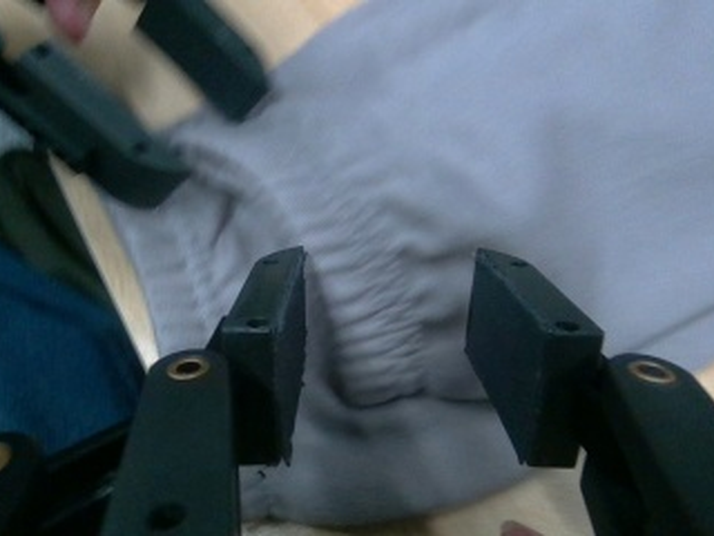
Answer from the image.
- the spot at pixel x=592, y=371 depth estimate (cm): 7.0
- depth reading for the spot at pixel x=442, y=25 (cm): 18.3
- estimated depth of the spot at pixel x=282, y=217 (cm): 12.5
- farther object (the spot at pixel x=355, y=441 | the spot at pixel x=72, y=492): spot at pixel x=355, y=441
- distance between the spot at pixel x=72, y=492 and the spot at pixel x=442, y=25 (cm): 18.5
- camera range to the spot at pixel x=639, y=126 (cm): 16.3
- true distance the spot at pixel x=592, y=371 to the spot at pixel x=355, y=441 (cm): 5.4
